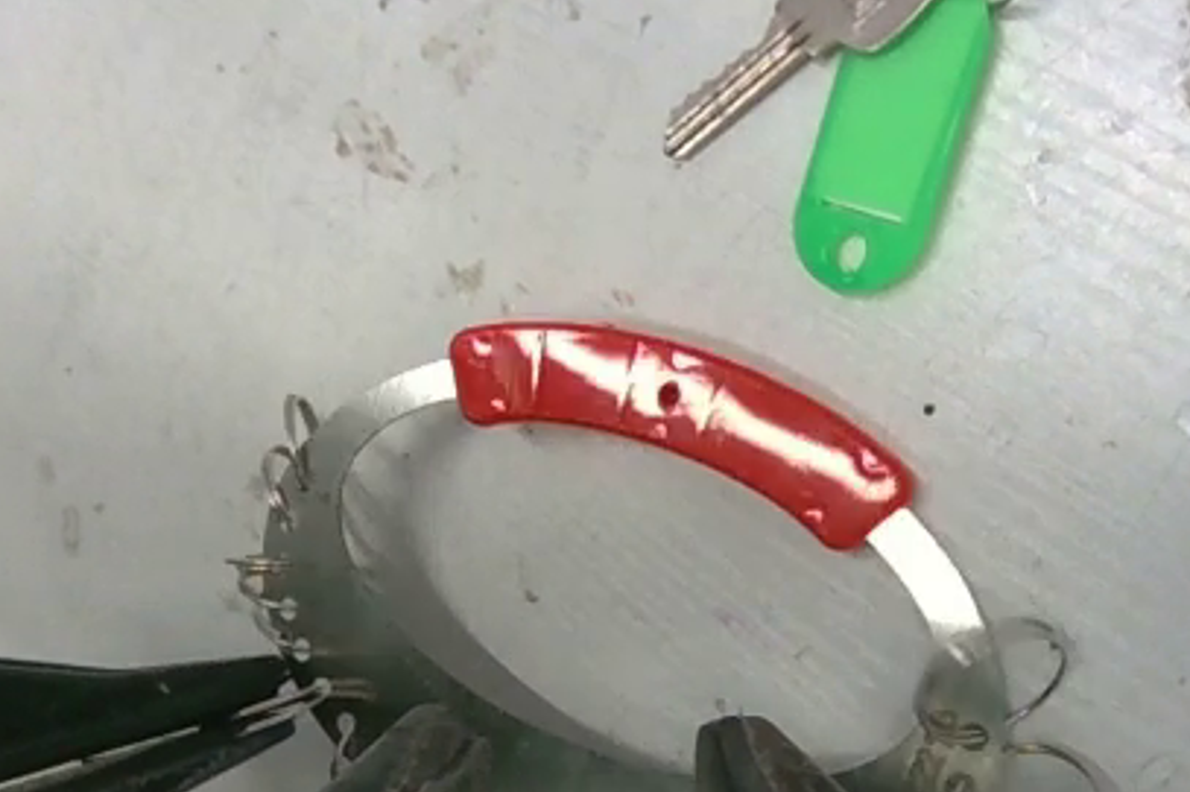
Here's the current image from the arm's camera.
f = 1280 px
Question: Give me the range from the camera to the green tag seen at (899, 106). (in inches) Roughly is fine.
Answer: Approx. 7 in

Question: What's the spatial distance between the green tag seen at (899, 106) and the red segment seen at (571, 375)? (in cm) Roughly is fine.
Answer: Approx. 7 cm

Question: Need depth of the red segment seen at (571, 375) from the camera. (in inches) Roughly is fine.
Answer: Approx. 9 in

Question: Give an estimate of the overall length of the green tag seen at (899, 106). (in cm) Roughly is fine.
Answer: Approx. 4 cm

